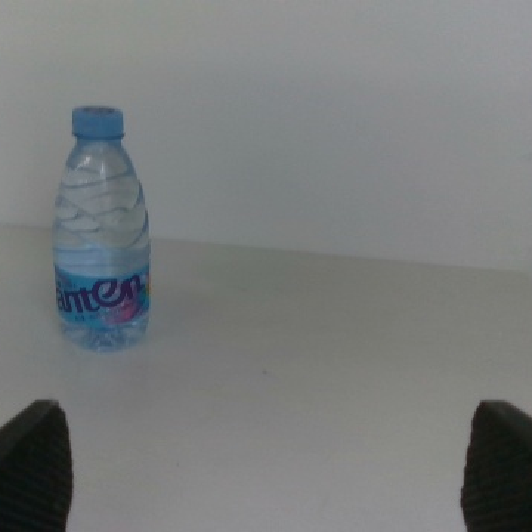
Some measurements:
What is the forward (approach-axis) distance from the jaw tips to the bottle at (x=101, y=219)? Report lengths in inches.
roughly 13 inches

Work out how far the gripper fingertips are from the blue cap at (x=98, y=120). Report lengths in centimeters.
roughly 35 centimeters

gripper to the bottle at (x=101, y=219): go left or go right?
left

